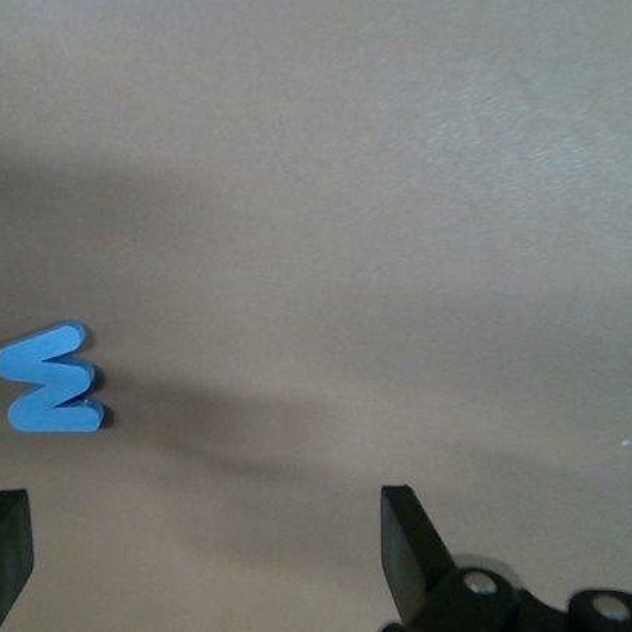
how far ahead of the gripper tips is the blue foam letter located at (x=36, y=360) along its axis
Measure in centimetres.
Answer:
4.2
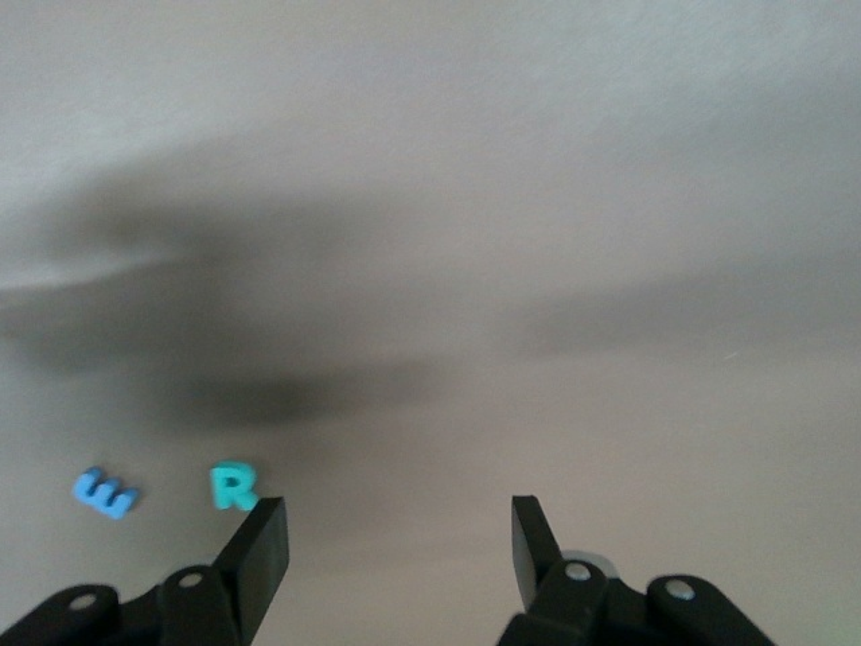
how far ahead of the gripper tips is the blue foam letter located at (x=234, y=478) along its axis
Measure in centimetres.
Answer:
18.2
